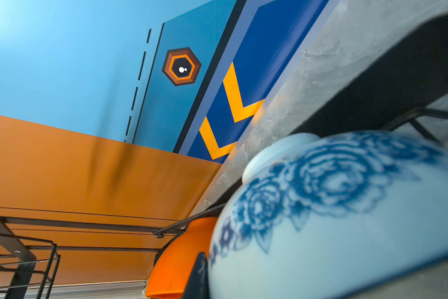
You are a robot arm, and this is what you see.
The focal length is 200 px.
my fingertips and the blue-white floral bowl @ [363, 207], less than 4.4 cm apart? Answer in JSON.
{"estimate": false}
